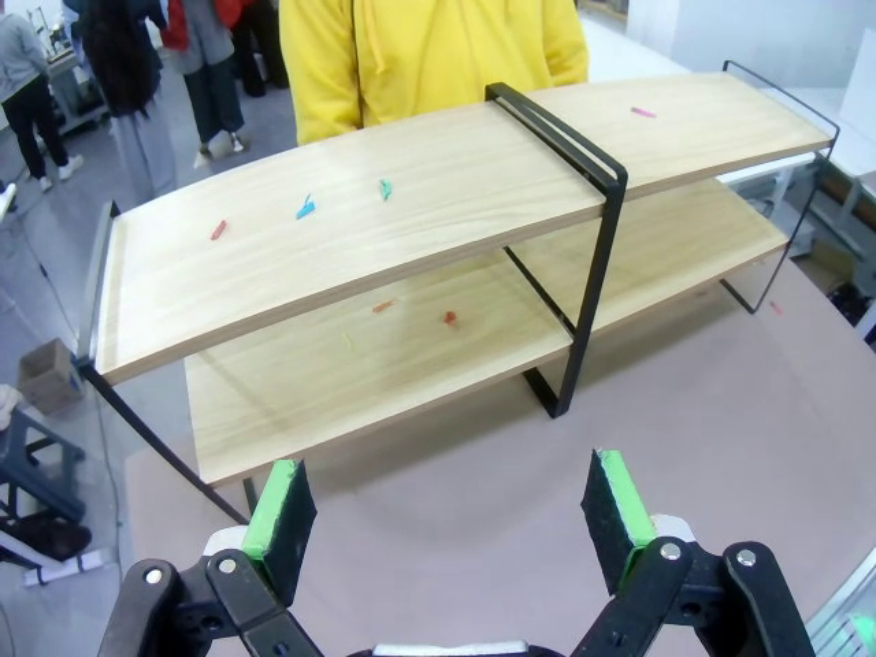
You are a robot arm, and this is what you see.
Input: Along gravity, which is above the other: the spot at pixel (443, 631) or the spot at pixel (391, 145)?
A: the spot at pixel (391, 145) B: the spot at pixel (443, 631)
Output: A
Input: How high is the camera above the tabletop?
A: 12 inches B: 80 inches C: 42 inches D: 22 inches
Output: D
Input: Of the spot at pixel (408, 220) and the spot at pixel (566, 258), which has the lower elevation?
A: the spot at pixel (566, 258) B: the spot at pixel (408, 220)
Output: A
